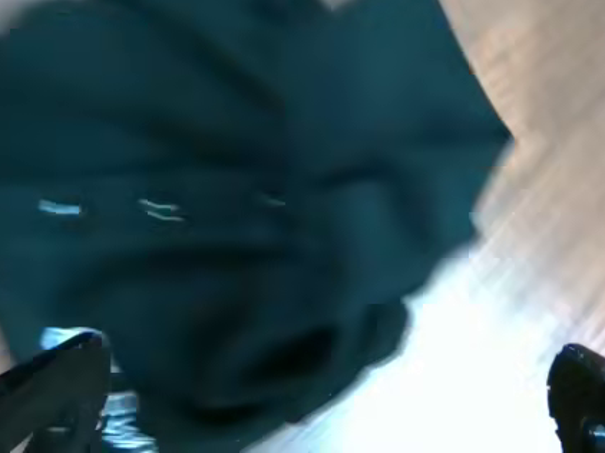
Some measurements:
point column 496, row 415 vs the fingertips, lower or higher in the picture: lower
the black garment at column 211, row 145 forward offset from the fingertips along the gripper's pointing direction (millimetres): 155
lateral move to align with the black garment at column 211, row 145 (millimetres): left 62
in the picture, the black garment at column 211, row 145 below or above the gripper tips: above
